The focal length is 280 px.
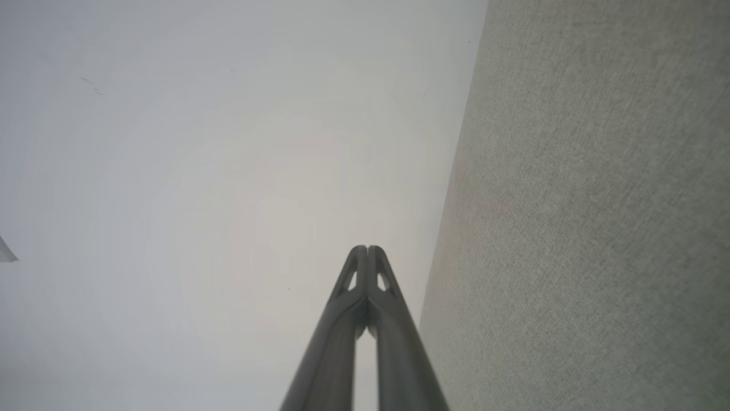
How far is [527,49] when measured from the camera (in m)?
0.204

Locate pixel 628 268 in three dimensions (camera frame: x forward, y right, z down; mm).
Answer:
(126, 123, 29)

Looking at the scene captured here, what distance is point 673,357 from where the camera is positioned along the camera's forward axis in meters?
0.106

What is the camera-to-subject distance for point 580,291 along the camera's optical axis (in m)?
0.153

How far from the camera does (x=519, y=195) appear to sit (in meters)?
0.210

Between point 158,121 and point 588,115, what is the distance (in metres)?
0.580

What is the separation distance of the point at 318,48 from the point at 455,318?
1.470 feet

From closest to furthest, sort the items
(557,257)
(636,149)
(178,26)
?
(636,149), (557,257), (178,26)

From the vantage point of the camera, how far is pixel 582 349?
151 mm

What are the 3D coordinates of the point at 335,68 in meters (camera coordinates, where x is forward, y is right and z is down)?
(0.462, -0.048, -0.228)

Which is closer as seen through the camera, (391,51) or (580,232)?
(580,232)

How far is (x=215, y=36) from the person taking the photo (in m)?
0.426

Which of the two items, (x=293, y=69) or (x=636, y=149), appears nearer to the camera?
(x=636, y=149)

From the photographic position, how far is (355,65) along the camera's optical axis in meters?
0.464

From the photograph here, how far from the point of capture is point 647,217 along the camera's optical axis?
0.118 meters

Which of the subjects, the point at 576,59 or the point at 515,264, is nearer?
the point at 576,59

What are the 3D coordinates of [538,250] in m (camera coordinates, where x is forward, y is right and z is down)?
(0.187, 0.117, 0.030)

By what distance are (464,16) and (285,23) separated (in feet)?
0.951

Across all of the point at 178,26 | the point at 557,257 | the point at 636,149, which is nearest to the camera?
the point at 636,149

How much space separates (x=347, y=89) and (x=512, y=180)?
1.131 feet

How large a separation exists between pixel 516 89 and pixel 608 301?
16.2cm

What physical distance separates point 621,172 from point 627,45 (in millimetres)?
60

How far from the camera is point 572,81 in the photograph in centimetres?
15.9
